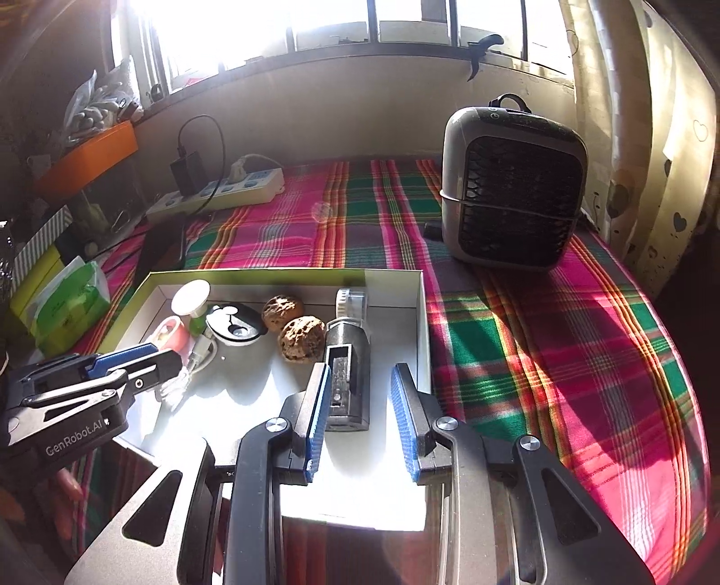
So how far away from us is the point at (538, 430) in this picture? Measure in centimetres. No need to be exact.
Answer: I'd estimate 13 cm.
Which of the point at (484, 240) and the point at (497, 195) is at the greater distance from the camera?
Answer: The point at (484, 240).
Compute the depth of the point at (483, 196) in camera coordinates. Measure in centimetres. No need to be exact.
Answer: Close to 18 cm.
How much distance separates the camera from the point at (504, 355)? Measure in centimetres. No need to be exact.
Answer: It's roughly 17 cm from the lens.
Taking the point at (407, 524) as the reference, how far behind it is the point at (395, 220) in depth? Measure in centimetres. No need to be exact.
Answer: Around 19 cm deeper.
